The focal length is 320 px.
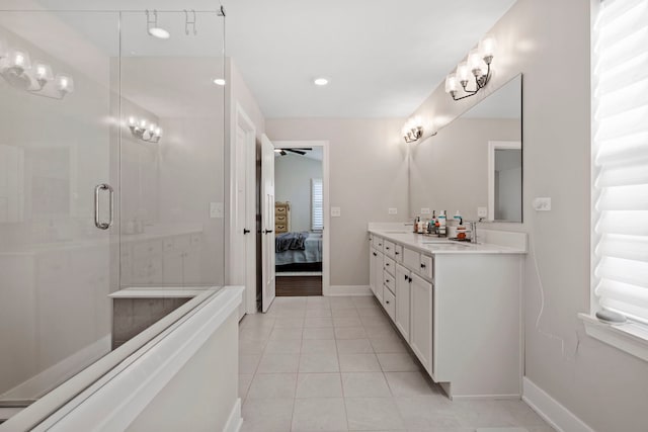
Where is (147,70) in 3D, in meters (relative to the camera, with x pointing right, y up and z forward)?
(-0.99, 0.82, 1.78)

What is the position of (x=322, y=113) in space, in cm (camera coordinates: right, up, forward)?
(-2, 136, 421)

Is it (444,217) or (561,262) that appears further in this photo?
(444,217)

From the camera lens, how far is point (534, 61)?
73.4 inches

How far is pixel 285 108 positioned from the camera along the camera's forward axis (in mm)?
4031

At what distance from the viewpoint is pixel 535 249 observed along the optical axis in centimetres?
183

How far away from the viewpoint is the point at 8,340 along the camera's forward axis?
1.15 meters

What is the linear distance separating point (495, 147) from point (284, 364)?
2.21m

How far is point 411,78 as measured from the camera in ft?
10.4

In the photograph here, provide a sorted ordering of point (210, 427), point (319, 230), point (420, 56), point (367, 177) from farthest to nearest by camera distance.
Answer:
point (319, 230), point (367, 177), point (420, 56), point (210, 427)

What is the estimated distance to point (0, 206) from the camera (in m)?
1.15

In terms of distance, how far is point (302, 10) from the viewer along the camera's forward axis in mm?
2107

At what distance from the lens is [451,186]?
10.1ft

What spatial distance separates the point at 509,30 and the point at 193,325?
8.29 ft

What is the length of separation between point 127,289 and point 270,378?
1.14m

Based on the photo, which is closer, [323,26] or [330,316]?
[323,26]

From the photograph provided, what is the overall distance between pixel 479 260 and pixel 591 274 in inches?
21.1

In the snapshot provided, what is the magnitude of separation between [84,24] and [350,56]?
1.94 m

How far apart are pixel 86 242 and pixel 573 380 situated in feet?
8.40

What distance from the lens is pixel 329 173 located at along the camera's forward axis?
4.34 m

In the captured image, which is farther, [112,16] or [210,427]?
[112,16]

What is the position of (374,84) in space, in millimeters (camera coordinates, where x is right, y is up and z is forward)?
(523, 1373, 3299)

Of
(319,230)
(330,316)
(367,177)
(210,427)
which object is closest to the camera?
(210,427)
